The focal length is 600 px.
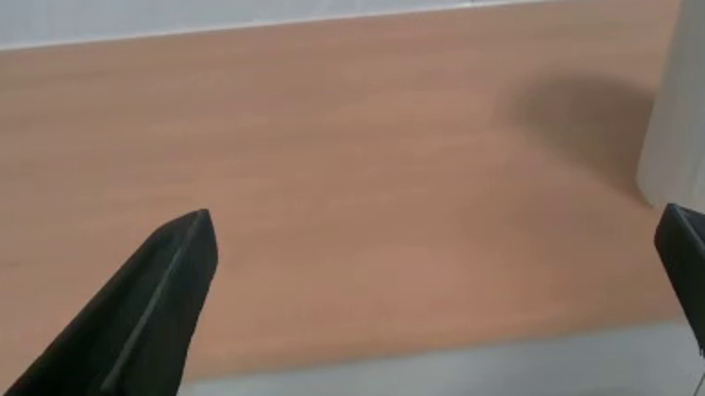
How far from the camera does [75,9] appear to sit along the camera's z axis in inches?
32.91

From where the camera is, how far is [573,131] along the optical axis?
1.821 feet

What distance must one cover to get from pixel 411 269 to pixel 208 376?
0.152m

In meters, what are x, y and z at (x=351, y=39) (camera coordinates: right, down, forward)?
(0.001, -0.209, 0.805)

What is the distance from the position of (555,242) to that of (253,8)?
0.596 meters

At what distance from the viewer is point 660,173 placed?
43.1 cm

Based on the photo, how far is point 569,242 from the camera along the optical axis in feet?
1.375

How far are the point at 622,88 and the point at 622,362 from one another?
0.344 meters

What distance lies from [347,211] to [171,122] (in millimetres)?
254

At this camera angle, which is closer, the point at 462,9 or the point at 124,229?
the point at 124,229

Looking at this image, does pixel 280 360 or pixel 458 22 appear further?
pixel 458 22

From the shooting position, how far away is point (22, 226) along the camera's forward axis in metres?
0.489

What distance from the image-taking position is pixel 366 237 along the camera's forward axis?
441mm

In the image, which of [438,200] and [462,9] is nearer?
[438,200]

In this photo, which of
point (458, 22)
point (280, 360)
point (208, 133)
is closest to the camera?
point (280, 360)

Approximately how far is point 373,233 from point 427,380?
0.117 meters

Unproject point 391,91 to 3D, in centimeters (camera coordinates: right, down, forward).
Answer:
(4.4, -11.5, 65.5)

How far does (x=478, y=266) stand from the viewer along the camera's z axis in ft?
1.327

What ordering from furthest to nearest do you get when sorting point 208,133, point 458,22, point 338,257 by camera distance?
point 458,22
point 208,133
point 338,257

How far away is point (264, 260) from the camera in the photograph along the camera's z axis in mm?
428

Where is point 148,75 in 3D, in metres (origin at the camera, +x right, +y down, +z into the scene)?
(-0.243, -0.145, 0.740)

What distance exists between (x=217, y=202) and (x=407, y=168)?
0.541ft

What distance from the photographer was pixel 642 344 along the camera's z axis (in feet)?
1.282
